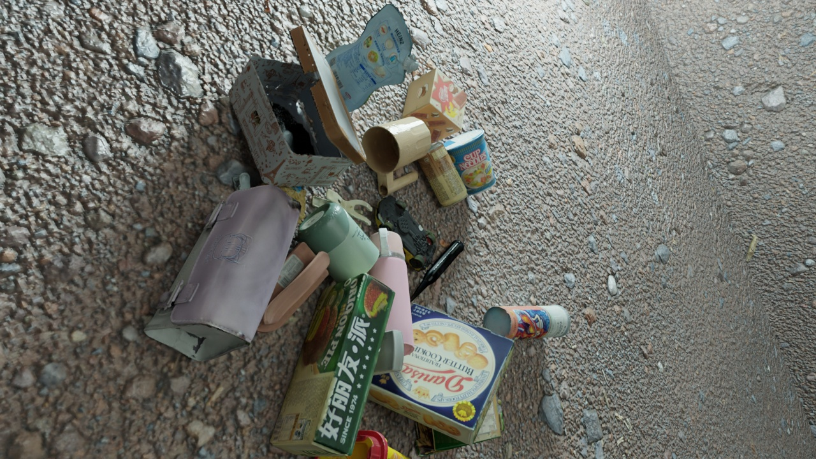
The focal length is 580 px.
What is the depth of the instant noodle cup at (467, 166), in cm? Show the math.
Opposite edges: (462, 133), (488, 188)
Real size across the line of sight ≈ 12.2 cm
Size in pixels = sqrt((488 - 462)^2 + (188 - 133)^2) = 61 px
Depth = focal length * real size / size in pixels = 580 * 12.2 / 61 = 116.0 cm
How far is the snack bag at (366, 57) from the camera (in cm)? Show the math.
Opposite edges: (335, 77), (409, 33)
Real size across the line of sight ≈ 14.0 cm
Size in pixels = sqrt((409 - 335)^2 + (77 - 33)^2) = 86 px
Depth = focal length * real size / size in pixels = 580 * 14.0 / 86 = 94.4 cm
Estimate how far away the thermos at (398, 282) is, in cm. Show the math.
Opposite edges: (391, 231), (404, 354)
Real size across the line of sight ≈ 19.4 cm
Size in pixels = sqrt((404 - 391)^2 + (354 - 231)^2) = 124 px
Depth = focal length * real size / size in pixels = 580 * 19.4 / 124 = 90.7 cm
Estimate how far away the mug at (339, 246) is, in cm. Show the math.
Opposite edges: (313, 211), (367, 272)
Real size across the line of sight ≈ 12.5 cm
Size in pixels = sqrt((367 - 313)^2 + (272 - 211)^2) = 81 px
Depth = focal length * real size / size in pixels = 580 * 12.5 / 81 = 89.5 cm
